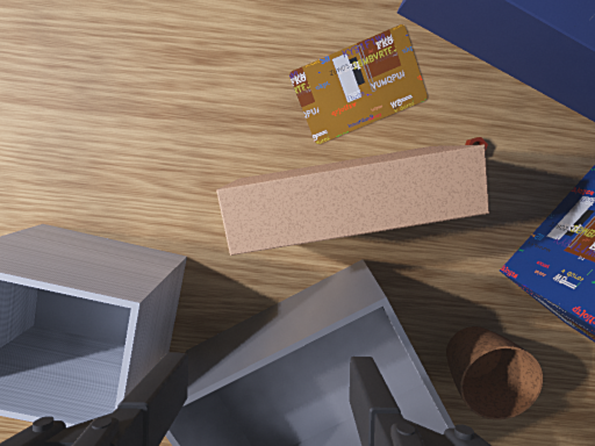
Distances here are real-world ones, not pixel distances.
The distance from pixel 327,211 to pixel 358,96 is 10.9 centimeters.
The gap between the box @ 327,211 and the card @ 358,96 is 1.5 centimeters.
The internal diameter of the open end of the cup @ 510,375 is 5.5 centimeters.
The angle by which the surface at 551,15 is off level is 1 degree.
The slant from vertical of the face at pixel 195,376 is 0 degrees.
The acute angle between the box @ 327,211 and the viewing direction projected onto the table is 83 degrees.
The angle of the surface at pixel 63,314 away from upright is 90 degrees.
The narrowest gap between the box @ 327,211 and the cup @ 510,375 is 10.5 centimeters.
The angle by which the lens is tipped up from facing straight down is 11 degrees.
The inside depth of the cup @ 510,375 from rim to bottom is 3.9 centimeters.
